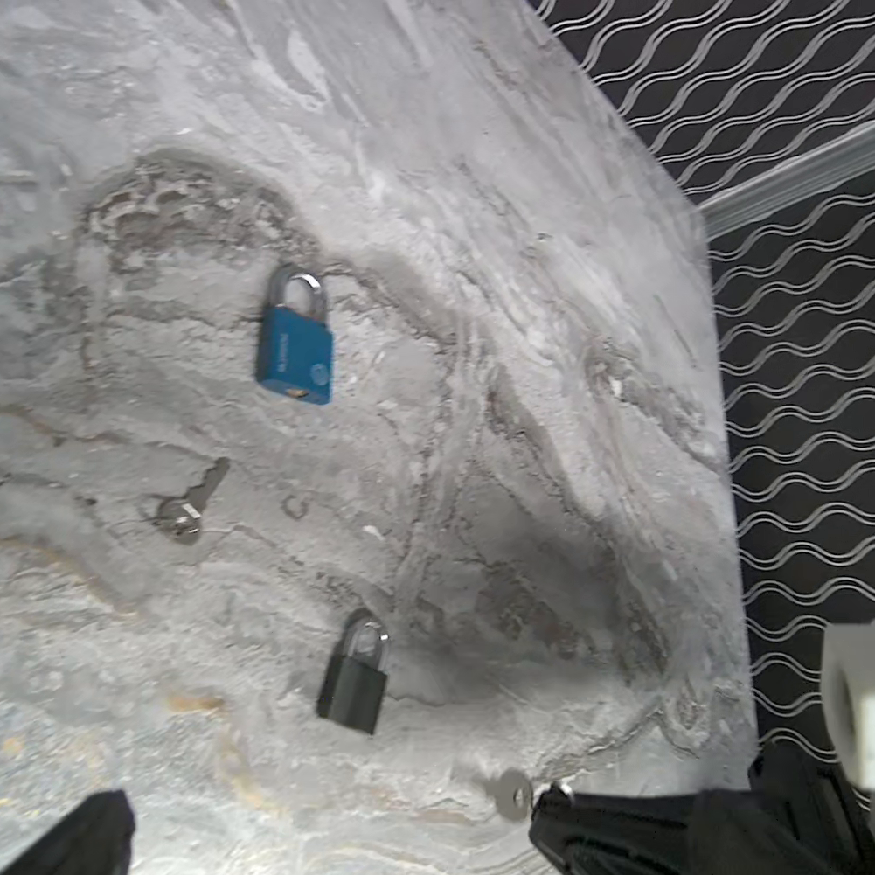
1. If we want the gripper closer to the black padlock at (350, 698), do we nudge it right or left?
Left.
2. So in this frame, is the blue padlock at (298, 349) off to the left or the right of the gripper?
Left.
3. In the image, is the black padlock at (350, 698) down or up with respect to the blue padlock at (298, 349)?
Down.
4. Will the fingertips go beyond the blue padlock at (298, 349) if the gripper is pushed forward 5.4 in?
No.
